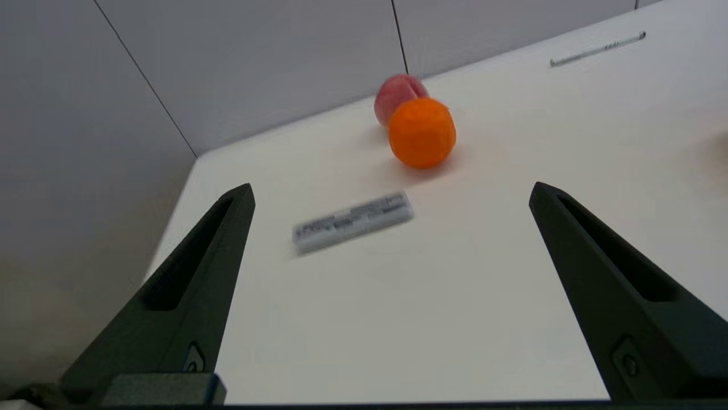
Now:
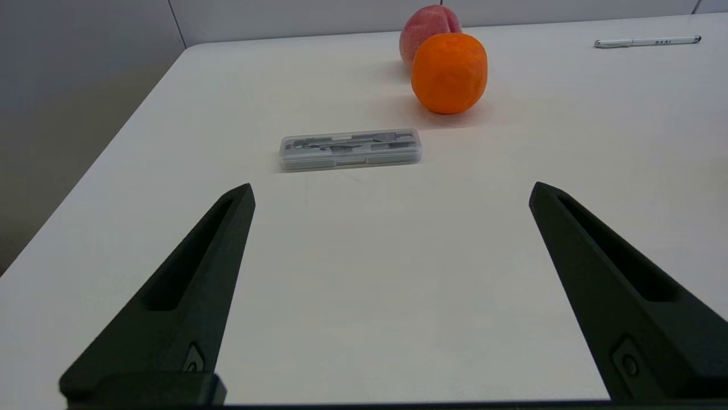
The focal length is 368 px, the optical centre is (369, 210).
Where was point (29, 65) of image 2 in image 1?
[75, 206]
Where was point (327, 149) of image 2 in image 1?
[332, 227]
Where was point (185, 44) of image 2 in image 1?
[195, 154]
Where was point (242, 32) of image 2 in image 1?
[240, 133]
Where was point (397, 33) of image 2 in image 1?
[373, 100]
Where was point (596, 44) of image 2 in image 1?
[551, 63]
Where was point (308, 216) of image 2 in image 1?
[327, 292]
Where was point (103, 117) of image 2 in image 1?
[139, 233]
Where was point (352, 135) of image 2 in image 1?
[351, 209]
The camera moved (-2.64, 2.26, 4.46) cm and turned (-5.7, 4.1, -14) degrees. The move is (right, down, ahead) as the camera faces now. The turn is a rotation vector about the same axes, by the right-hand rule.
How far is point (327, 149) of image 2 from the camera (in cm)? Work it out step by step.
Match in image 1: (332, 227)
Lens distortion: small
With the camera's turn undone = (332, 227) rotated by (5.7, -4.1, 14) degrees = (307, 178)
Parallax in y = 178 − 149 = 29 px
Pixels from centre = 178 − 210 = -32 px
Depth = (focal length × move down − pixels from centre × move ahead) ÷ parallax = (368 × 2.26 − (-32) × 4.46) ÷ 29 = (831.68 − (-142.72)) ÷ 29 = 974.4 ÷ 29 = 33.6 cm
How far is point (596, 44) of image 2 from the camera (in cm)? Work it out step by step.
Match in image 1: (551, 63)
Lens distortion: small
With the camera's turn undone = (551, 63) rotated by (5.7, -4.1, 14) degrees = (560, 72)
Parallax in x = 560 − 596 = -36 px
Pixels from centre = 560 − 369 = 191 px
Depth = (focal length × move right − pixels from centre × move ahead) ÷ parallax = (368 × (-2.64) − 191 × 4.46) ÷ (-36) = (-971.52 − 851.86) ÷ (-36) = -1823.38 ÷ (-36) = 50.6 cm
